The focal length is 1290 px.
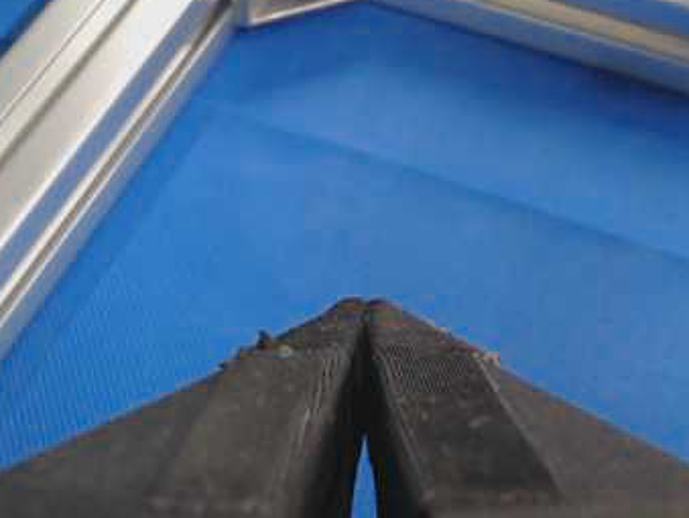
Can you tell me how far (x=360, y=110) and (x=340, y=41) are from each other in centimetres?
2.6

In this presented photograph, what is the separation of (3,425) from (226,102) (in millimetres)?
100

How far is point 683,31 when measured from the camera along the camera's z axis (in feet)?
1.011

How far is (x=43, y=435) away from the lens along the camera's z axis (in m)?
0.248

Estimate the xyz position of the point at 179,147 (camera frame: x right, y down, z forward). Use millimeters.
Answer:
(-38, -26, 300)

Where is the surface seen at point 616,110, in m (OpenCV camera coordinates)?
(0.066, -0.036, 0.316)

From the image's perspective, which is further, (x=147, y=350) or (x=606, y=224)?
(x=606, y=224)

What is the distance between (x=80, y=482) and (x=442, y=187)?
0.221 m

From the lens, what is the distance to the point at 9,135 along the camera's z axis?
0.898 feet

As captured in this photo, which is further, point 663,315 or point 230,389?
point 663,315

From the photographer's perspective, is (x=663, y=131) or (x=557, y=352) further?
(x=663, y=131)

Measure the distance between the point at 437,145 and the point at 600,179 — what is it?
39 mm

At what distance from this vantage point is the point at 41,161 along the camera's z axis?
0.268 metres

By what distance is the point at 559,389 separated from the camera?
0.262 meters

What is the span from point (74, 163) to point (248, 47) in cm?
7.1

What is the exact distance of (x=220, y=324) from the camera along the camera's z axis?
26.8 centimetres

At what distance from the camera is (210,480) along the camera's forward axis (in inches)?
3.23

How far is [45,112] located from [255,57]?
0.063 meters

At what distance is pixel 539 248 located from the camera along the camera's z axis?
28.6cm

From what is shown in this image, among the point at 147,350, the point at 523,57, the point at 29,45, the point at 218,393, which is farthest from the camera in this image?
the point at 523,57

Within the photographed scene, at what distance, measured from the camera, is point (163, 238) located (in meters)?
0.282

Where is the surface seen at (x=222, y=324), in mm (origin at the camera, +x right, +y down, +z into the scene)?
(-25, 13, 268)

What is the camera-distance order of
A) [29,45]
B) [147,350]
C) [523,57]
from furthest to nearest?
1. [523,57]
2. [29,45]
3. [147,350]
